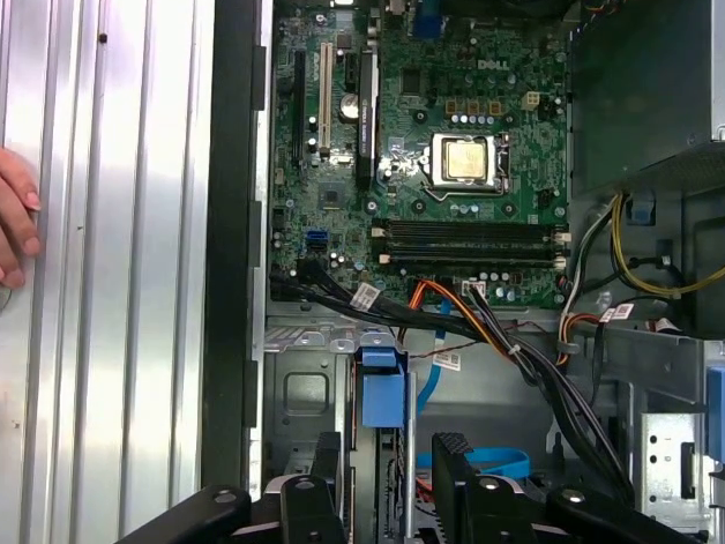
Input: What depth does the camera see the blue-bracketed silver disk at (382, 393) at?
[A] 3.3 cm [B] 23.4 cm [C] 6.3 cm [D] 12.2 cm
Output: B
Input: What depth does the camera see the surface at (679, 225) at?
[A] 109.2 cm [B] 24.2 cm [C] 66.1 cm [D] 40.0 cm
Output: D
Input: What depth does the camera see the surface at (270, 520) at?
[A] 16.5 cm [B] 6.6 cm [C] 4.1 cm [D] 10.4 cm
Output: D
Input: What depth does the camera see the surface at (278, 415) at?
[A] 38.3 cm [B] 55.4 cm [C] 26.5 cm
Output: A
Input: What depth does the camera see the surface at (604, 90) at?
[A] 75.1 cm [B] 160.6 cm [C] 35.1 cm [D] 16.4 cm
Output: C
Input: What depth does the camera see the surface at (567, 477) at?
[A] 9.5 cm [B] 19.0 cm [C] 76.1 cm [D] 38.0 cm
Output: D
